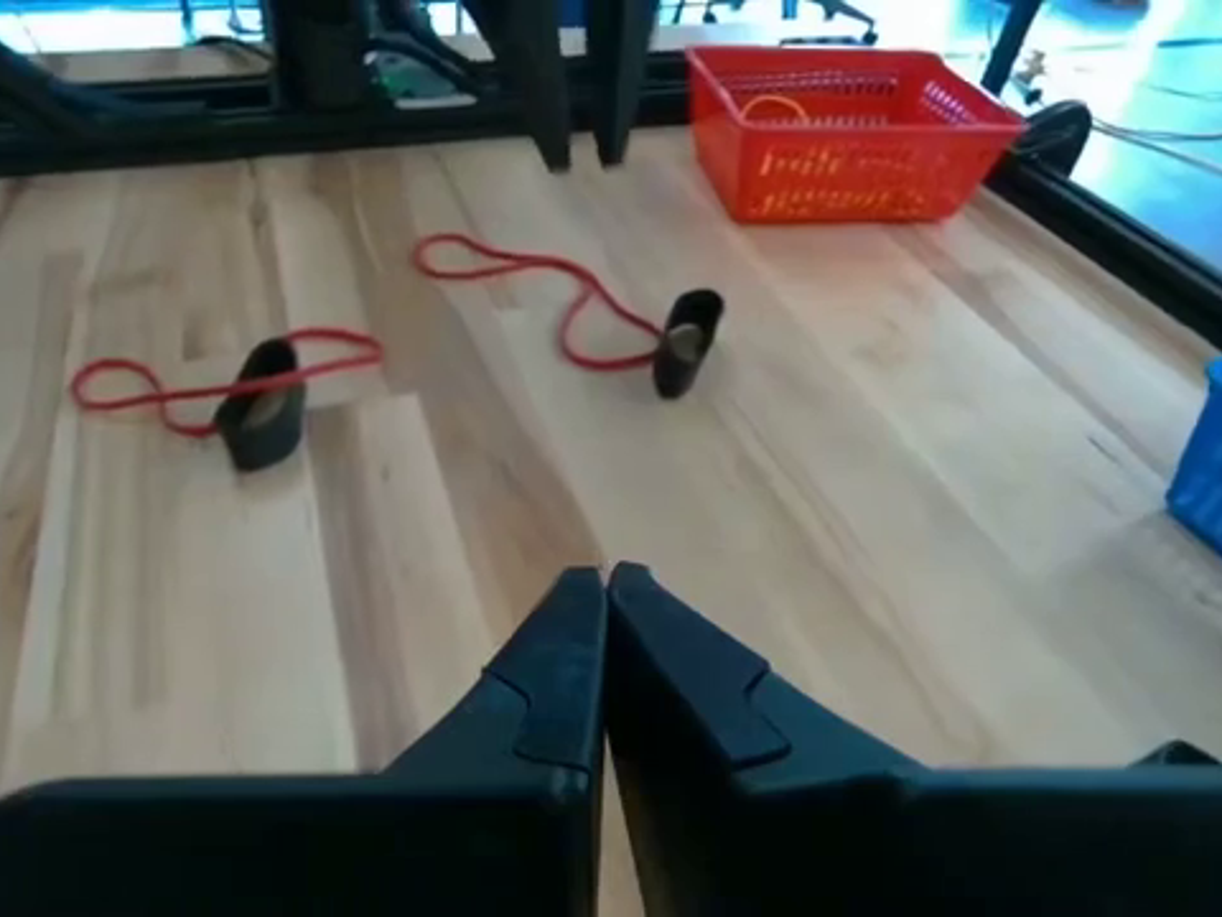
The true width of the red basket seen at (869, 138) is 6.4 inches.
